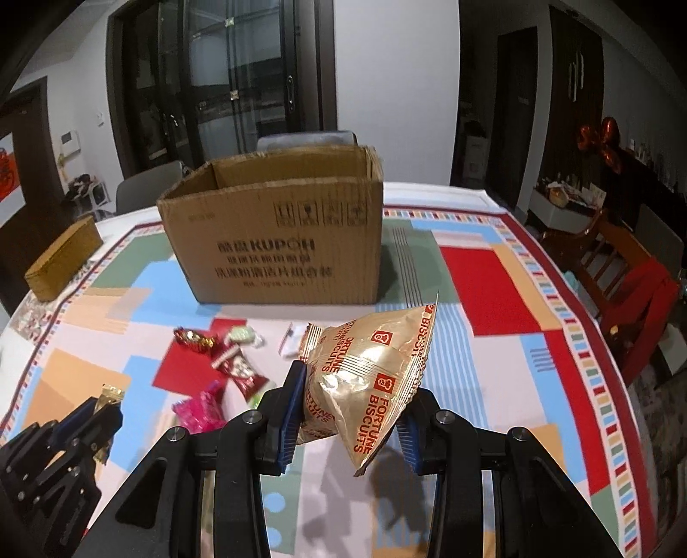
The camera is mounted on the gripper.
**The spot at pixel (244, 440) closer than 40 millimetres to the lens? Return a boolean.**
False

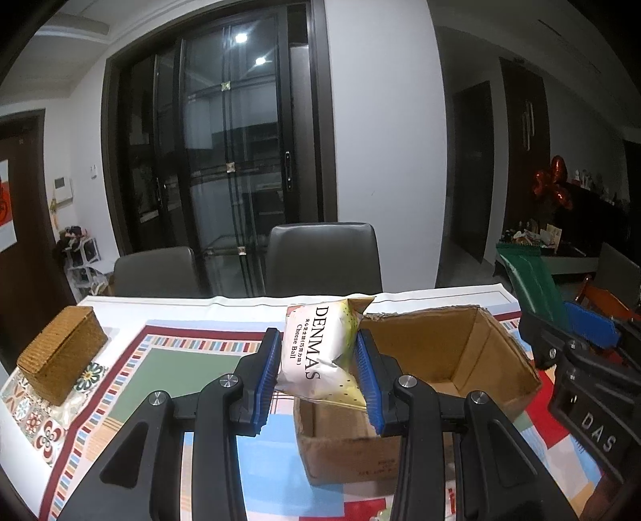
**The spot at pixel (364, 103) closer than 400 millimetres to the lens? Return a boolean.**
False

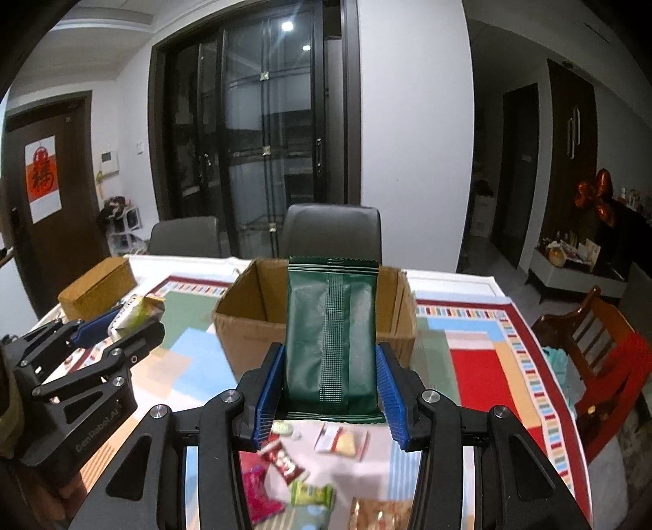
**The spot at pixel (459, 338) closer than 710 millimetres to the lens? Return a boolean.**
True

